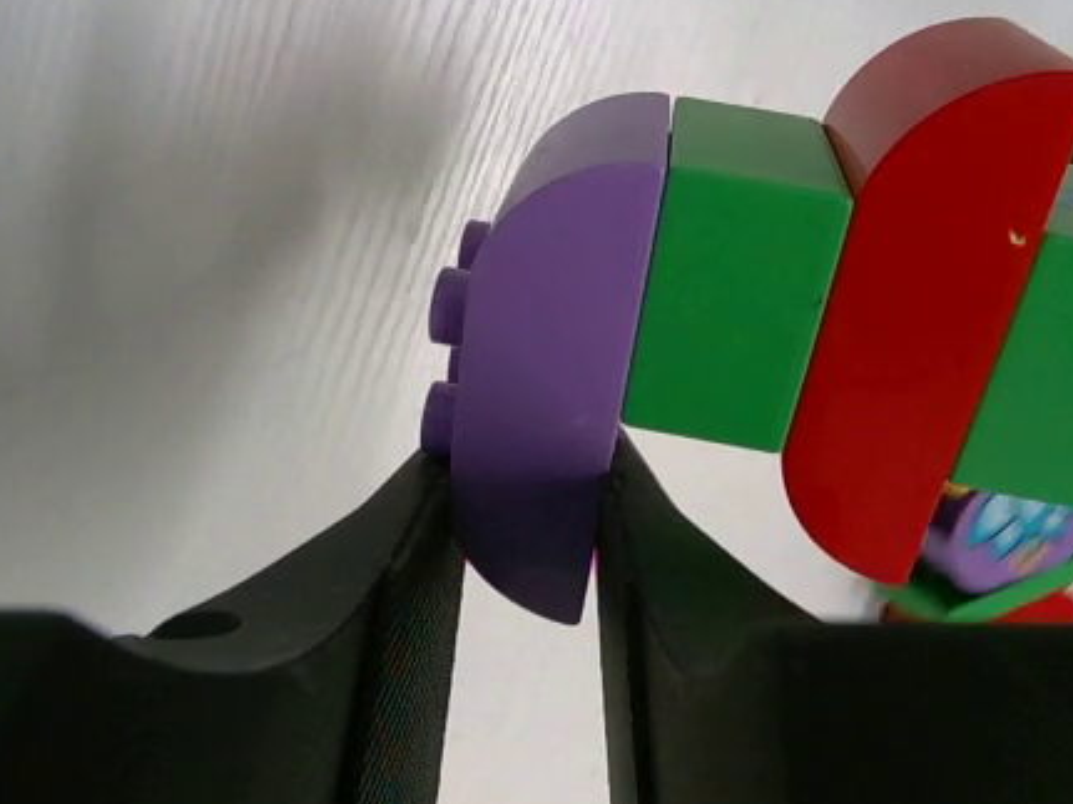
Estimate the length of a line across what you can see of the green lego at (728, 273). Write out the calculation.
Real size ~ 1.9 cm
Edge pixels: (653, 261), (828, 291)
Size in the image = sqrt((828 - 653)**2 + (291 - 261)**2) = 178 px
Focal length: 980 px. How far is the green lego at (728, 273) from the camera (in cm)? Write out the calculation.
Distance = focal length * real size / size in the image = 980 * 1.9 / 178 = 10.5 cm
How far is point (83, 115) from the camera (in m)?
0.188
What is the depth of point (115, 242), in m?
0.196
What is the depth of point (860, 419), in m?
0.108
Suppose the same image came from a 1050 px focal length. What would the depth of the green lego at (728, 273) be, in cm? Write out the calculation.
Distance = focal length * real size / size in the image = 1050 * 1.9 / 178 = 11.2 cm
